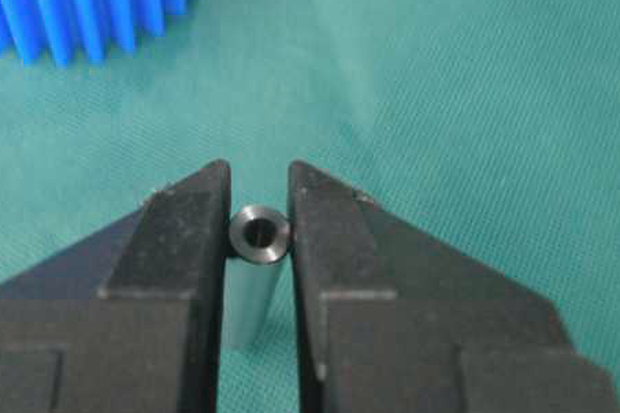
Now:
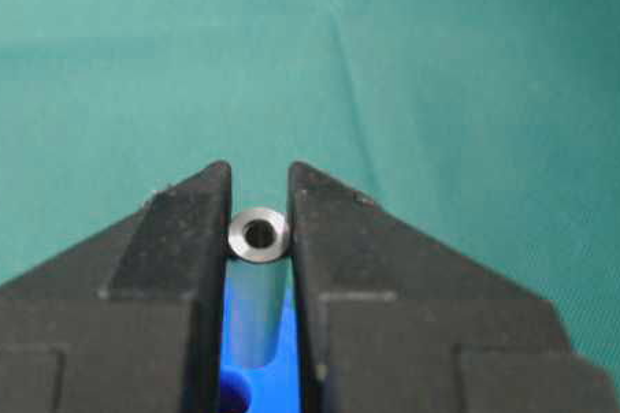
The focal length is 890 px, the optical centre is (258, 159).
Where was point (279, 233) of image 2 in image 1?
moved
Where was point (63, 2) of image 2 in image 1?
out of view
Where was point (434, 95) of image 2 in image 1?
out of view
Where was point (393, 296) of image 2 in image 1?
on the gripper
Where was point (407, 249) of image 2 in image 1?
on the gripper
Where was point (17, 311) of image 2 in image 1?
on the gripper
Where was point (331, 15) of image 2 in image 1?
out of view
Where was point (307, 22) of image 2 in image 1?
out of view
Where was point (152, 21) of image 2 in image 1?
out of view
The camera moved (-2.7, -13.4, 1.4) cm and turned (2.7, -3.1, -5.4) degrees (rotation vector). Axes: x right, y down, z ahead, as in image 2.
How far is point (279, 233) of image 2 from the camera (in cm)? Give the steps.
In image 1: it moved, so can't triangulate
Depth by eye ≈ 14.2 cm
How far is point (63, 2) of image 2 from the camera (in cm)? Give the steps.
In image 1: out of view, so can't triangulate
Depth by eye ≈ 35.2 cm
